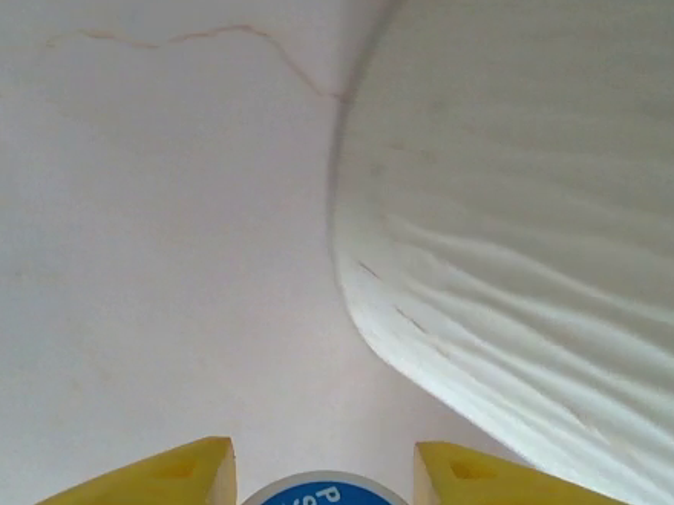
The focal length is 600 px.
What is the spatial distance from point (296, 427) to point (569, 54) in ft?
0.588

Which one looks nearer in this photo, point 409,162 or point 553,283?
point 553,283

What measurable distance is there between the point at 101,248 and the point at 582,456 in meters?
0.155

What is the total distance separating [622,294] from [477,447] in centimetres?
24.8

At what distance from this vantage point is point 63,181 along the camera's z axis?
0.168 m

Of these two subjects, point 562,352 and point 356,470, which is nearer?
point 562,352

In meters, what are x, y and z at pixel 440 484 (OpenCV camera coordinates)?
(0.013, 0.029, 0.075)

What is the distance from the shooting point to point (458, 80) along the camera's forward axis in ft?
0.620

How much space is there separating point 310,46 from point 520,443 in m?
0.155

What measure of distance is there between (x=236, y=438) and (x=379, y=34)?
16.6 centimetres

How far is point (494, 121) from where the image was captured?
0.175 m

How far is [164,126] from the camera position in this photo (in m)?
0.184

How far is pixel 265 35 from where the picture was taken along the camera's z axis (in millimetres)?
198

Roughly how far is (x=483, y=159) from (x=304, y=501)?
4.94 inches

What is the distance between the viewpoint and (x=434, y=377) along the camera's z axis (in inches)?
8.98

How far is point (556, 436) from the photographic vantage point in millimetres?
181

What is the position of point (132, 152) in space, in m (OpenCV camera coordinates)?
(-0.062, -0.030, 0.179)

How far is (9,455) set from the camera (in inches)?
7.08

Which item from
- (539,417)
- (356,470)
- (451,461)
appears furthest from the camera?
(356,470)

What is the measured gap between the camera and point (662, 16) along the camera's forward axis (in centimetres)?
14.6

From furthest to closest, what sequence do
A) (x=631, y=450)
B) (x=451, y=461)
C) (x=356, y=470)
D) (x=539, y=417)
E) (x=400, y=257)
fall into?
(x=356, y=470)
(x=400, y=257)
(x=539, y=417)
(x=631, y=450)
(x=451, y=461)

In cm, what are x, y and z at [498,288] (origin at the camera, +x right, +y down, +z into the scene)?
(4.6, 1.0, 17.5)

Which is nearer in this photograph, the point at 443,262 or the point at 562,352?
the point at 562,352
